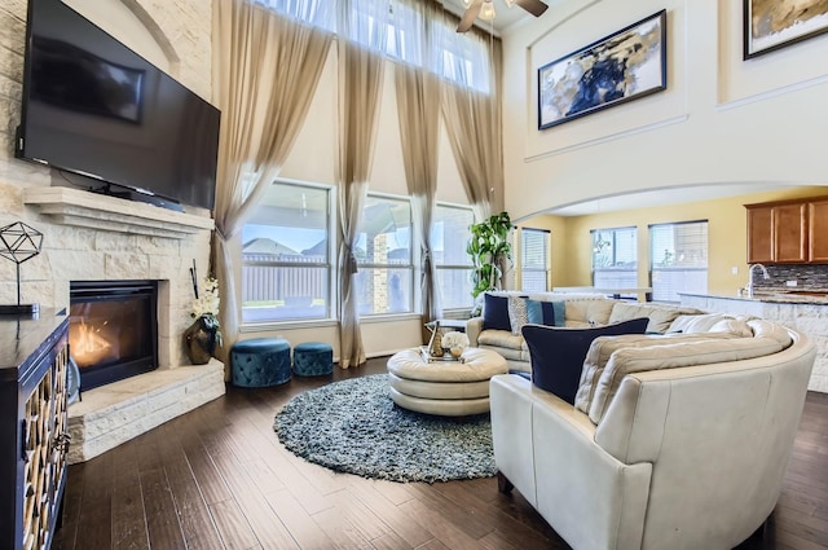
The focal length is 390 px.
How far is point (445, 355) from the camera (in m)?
3.301
